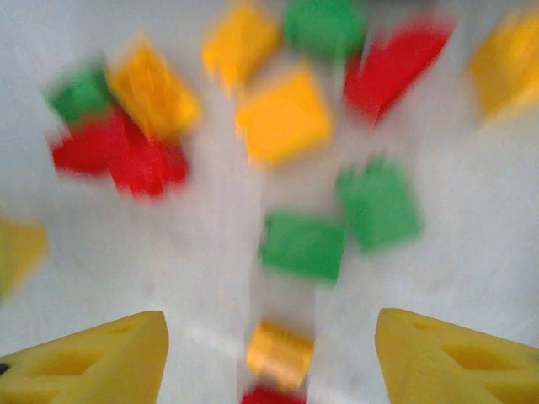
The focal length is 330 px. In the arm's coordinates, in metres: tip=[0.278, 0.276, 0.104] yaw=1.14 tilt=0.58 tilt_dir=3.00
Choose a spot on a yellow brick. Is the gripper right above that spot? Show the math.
Yellow brick: pixel (278, 353)
Spot straight below the gripper: (300, 283)
Offset right in the image ≈ -0.010 m
Offset up in the image ≈ -0.032 m
Image right, in the arm's axes = (cos(yaw), sin(yaw)) = (cos(1.14), sin(1.14)) = (0.418, 0.909)
Image up, in the arm's axes = (-sin(yaw), cos(yaw)) = (-0.909, 0.418)
Move = offset right * image right + offset up * image up = -0.010 * (0.418, 0.909) + (-0.032) * (-0.909, 0.418) = (0.025, -0.022) m
Target = tip + move = (0.278, 0.276) + (0.025, -0.022) = (0.303, 0.254) m
Distance to move = sqrt(0.025^2 + (-0.022)^2) = 0.033 m
Lined up (within 0.02 m)? 0.033 >= 0.02, so no
